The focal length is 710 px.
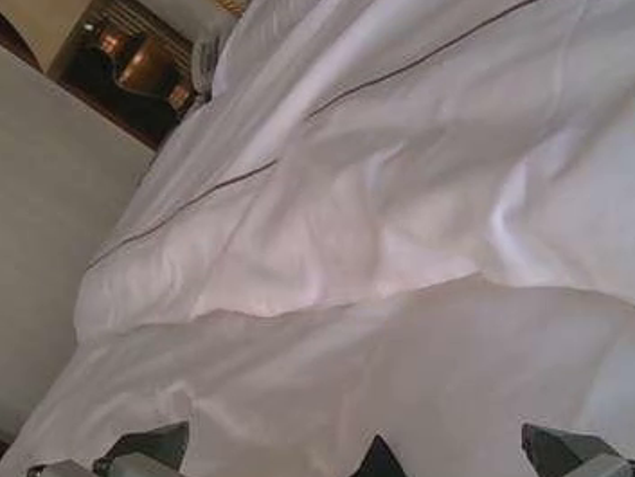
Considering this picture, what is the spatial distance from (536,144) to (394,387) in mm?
171

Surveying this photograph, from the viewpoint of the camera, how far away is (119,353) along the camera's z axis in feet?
3.562

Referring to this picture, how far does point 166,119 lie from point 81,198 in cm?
57.5

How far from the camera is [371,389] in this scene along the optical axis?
441 millimetres

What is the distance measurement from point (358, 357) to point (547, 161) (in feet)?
0.785

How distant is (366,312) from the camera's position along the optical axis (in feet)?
1.767

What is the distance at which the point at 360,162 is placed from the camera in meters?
0.483

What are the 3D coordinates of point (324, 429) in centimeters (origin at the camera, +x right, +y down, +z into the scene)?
(0.5, 13.0, 47.3)

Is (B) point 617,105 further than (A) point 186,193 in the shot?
No

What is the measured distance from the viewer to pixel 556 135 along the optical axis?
0.318 m

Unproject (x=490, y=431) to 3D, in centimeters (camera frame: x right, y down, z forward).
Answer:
(8.3, 9.3, 33.3)

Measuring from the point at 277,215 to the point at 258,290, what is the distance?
9.5cm

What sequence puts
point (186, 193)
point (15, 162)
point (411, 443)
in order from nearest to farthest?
1. point (411, 443)
2. point (186, 193)
3. point (15, 162)

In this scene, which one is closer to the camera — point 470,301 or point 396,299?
point 470,301

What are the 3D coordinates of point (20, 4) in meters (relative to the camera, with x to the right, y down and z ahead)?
(-0.916, -0.722, 2.215)

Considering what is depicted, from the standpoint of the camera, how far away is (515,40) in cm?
38.5

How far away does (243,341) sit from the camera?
2.272ft

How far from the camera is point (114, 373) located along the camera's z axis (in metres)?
1.007

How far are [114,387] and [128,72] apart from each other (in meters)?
1.643

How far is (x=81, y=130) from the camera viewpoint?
3.545 meters

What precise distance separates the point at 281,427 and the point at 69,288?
3119 mm

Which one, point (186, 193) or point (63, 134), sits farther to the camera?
point (63, 134)

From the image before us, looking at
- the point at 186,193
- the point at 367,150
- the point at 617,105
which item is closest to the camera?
the point at 617,105
